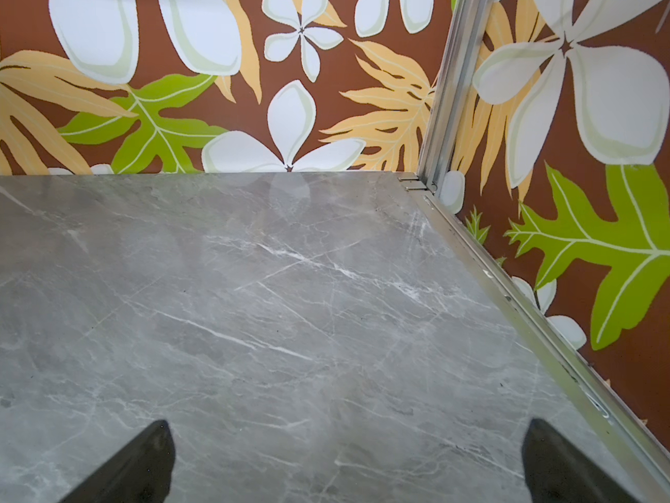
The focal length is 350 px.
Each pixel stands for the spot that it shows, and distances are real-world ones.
| point <497, 217> ↔ point <238, 37> distance | 14.7 inches |
| point <436, 350> z-depth | 10.4 inches |
| closer one (point <493, 250>, point <339, 252>) | point <339, 252> |
| depth to point <331, 79> | 17.7 inches |
